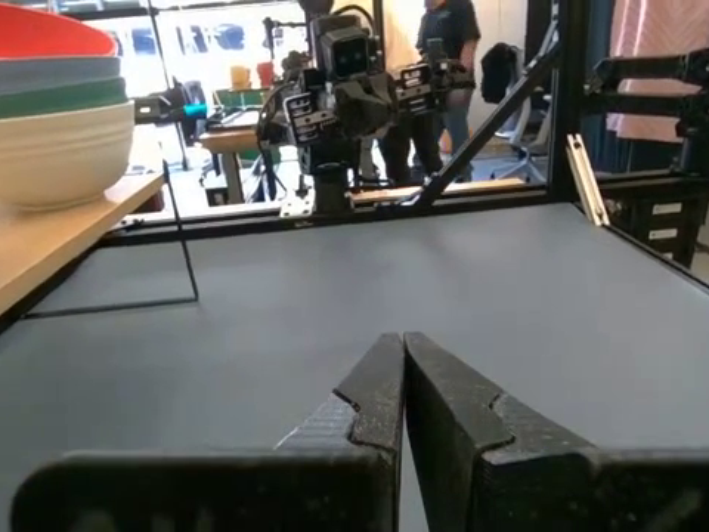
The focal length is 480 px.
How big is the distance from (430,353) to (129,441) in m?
0.331

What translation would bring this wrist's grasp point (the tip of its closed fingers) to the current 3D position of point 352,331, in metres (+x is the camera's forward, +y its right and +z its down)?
(0.354, -0.012, 0.044)

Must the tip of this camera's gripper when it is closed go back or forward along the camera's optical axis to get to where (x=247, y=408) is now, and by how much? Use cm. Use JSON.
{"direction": "forward", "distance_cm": 26.1}

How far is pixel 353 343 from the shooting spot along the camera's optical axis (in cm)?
44.3

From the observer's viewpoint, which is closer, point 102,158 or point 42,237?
point 42,237

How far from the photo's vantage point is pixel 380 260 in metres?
0.620

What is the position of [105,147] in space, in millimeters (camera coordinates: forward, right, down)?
(377, -197, -94)

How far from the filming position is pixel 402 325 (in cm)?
46.4

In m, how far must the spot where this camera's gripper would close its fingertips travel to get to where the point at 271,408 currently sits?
0.283

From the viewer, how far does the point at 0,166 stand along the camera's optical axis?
339 mm

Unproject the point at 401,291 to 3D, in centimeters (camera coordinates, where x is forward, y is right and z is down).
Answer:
(53.3, 5.2, 2.9)

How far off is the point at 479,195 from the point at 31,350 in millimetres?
650

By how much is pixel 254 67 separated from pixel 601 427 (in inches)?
113.72

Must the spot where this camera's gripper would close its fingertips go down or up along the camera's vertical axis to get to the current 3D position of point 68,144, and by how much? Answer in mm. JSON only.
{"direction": "up", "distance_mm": 110}

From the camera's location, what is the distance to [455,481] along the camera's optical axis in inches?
2.61

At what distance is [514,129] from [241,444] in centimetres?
66.7

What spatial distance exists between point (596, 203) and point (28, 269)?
2.272 feet

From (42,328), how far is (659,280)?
67.7 cm

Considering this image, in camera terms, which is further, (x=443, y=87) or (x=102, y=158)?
(x=443, y=87)

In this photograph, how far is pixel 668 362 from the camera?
14.79 inches

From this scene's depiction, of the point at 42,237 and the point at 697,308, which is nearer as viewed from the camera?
the point at 42,237

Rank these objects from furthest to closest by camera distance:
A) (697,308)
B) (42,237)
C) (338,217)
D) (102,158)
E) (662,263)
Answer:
(338,217)
(662,263)
(697,308)
(102,158)
(42,237)

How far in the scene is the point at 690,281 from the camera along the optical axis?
497mm

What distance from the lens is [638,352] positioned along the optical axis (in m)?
0.391

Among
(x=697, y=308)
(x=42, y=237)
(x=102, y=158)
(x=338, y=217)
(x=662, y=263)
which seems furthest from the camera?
(x=338, y=217)

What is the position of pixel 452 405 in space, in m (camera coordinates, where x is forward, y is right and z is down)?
(0.070, 0.014, 0.020)

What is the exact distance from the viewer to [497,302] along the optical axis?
1.612 feet
